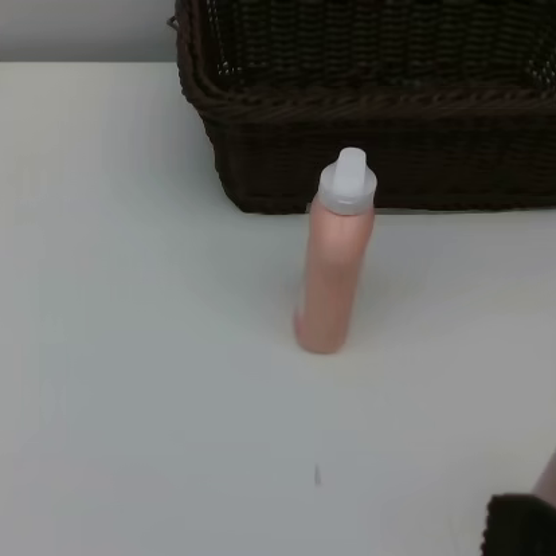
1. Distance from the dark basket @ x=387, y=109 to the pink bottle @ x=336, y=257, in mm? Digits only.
108
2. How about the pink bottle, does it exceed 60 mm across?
nope
